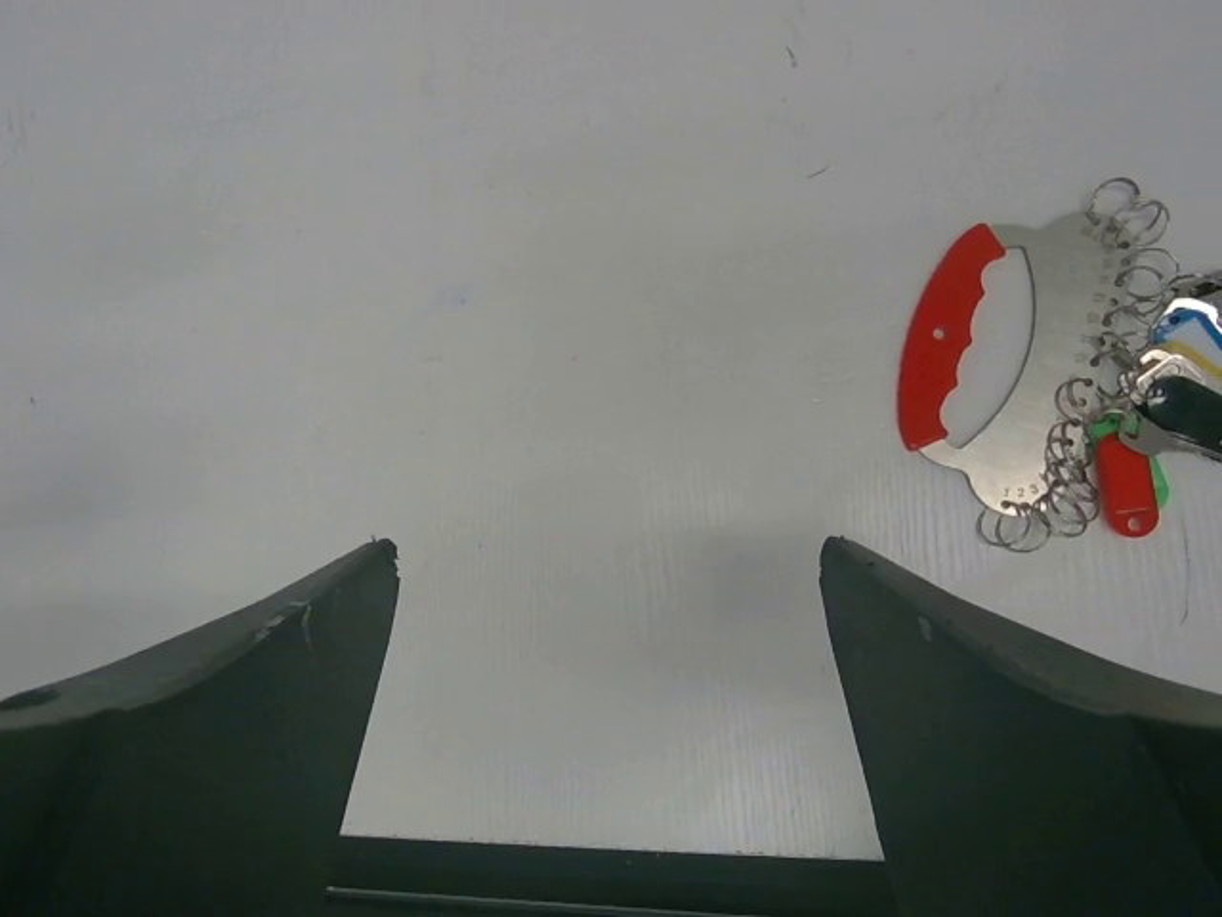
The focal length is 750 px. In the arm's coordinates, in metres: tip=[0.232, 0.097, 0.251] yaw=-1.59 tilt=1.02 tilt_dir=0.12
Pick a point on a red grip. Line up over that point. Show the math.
Red grip: at (949, 341)
Where the gripper would land: (721, 559)
Offset right in the picture ≈ 0.113 m
Offset up in the picture ≈ 0.104 m
Picture right, in the arm's axes = (cos(yaw), sin(yaw)) = (cos(-1.59), sin(-1.59)) = (-0.019, -1.000)
Picture up, in the arm's axes = (-sin(yaw), cos(yaw)) = (1.000, -0.019)
Move = offset right · picture right + offset up · picture up = 0.113 · (-0.019, -1.000) + 0.104 · (1.000, -0.019) = (0.102, -0.115) m
Goal = tip + move = (0.232, 0.097) + (0.102, -0.115) = (0.334, -0.018) m
Length of the move = √(0.102² + (-0.115)²) = 0.154 m
Lined up before the move (within 0.02 m)? 0.154 ≥ 0.02, so no
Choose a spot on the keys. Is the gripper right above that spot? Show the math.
Keys: at (1161, 404)
Where the gripper would land: (721, 559)
Offset right in the picture ≈ 0.201 m
Offset up in the picture ≈ 0.068 m
Picture right, in the arm's axes = (cos(yaw), sin(yaw)) = (cos(-1.59), sin(-1.59)) = (-0.019, -1.000)
Picture up, in the arm's axes = (-sin(yaw), cos(yaw)) = (1.000, -0.019)
Move = offset right · picture right + offset up · picture up = 0.201 · (-0.019, -1.000) + 0.068 · (1.000, -0.019) = (0.064, -0.202) m
Goal = tip + move = (0.232, 0.097) + (0.064, -0.202) = (0.296, -0.105) m
Length of the move = √(0.064² + (-0.202)²) = 0.212 m
Lined up (within 0.02 m)? 0.212 ≥ 0.02, so no
